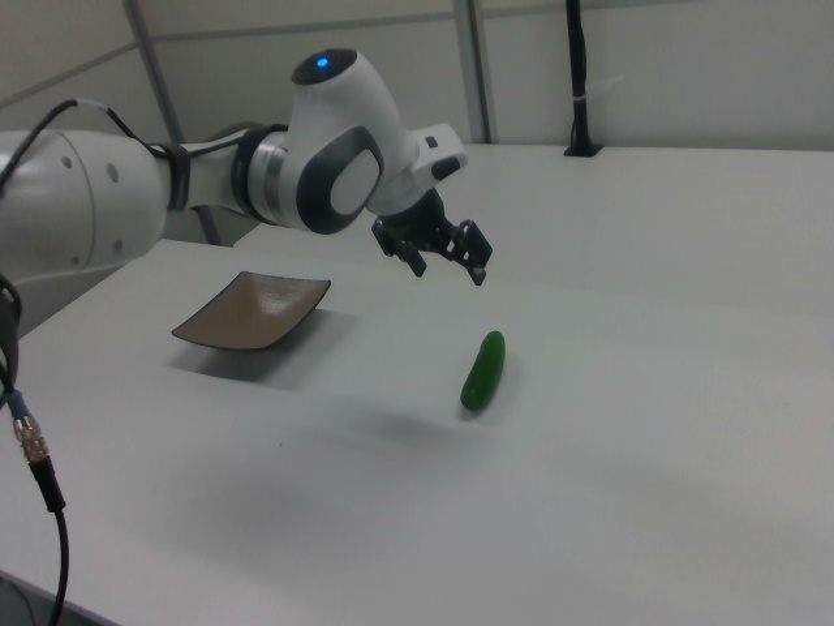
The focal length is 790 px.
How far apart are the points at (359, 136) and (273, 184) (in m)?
0.10
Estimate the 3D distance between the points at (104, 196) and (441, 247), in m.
0.45
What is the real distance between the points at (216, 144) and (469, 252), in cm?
31.2
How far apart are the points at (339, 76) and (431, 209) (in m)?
0.21
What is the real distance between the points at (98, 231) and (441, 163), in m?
0.39
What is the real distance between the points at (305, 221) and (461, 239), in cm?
21.8
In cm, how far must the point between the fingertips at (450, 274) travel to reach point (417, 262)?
4.7
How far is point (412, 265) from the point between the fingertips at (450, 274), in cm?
5.1
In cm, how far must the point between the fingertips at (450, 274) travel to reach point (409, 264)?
5.4
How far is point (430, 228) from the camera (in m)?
0.92
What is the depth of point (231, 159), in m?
0.81
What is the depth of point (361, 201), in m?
0.79
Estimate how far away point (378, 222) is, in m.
0.99
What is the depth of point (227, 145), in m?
0.81
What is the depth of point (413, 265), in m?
1.03
